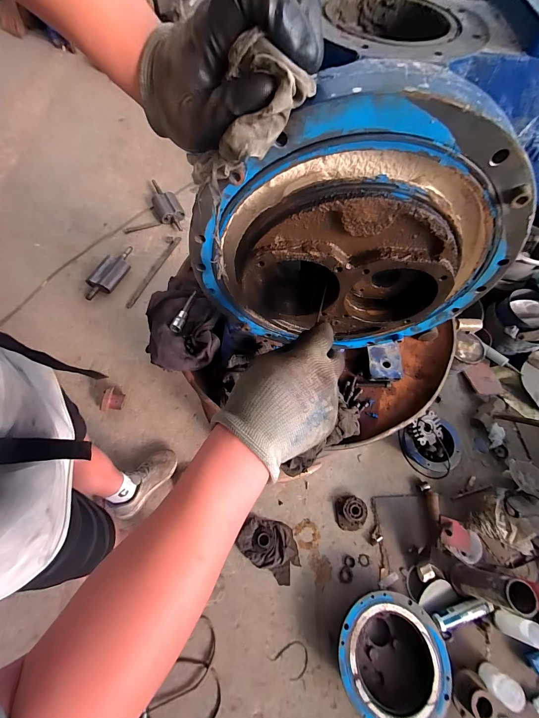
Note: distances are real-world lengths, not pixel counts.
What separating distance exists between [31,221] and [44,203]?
0.633 feet

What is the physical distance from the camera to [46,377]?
619mm

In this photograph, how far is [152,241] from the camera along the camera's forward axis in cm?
190.0

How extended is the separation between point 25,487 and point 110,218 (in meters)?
2.05

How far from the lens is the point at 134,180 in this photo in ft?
7.21

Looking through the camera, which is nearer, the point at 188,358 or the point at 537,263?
the point at 188,358

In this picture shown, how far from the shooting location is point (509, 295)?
65.36 inches

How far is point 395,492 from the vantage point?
139.1 cm

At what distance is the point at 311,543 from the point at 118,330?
56.41 inches

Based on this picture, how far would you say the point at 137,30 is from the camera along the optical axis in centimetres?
23.7

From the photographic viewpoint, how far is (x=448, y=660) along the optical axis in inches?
43.96

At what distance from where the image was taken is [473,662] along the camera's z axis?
1.19 m

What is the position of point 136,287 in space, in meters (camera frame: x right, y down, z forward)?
(-0.784, -0.421, 1.759)

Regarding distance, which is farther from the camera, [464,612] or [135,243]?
[135,243]

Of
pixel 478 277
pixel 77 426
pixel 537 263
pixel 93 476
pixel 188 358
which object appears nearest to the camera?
pixel 478 277

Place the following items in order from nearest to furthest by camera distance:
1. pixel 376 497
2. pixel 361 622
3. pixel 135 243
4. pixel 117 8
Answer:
pixel 117 8 → pixel 361 622 → pixel 376 497 → pixel 135 243

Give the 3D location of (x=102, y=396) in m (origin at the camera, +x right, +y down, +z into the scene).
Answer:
(-0.785, 0.176, 1.399)

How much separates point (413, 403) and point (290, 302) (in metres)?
0.31

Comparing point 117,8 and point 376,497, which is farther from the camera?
point 376,497

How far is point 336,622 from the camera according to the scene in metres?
1.16

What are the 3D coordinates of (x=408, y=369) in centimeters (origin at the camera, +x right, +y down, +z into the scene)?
(27.1, 2.1, 57.9)

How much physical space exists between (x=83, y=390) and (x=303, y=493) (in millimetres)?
1151

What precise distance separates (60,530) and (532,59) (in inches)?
33.28
